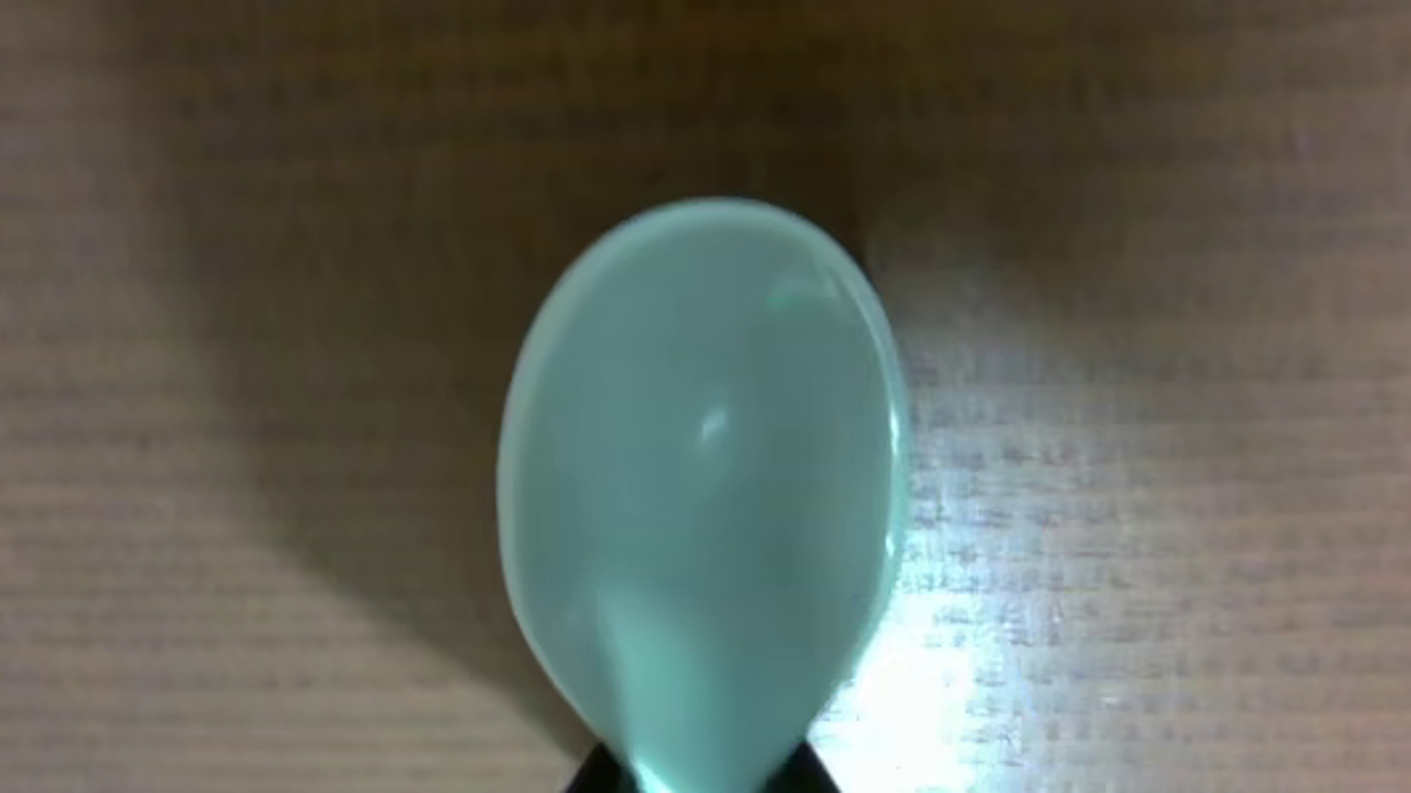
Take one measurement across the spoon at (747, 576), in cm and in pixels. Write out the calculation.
Real size ≈ 3.4 cm
Edges: (505, 576), (892, 576)
Size in pixels = 892 − 505 = 387 px
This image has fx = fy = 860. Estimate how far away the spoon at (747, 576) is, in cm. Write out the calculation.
Depth = focal length × real size ÷ size in pixels = 860 × 3.4 ÷ 387 = 7.6 cm
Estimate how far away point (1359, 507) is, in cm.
7.8
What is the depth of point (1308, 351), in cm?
7.0
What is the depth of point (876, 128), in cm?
6.2
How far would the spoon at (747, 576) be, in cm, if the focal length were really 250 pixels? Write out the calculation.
Depth = focal length × real size ÷ size in pixels = 250 × 3.4 ÷ 387 = 2.2 cm
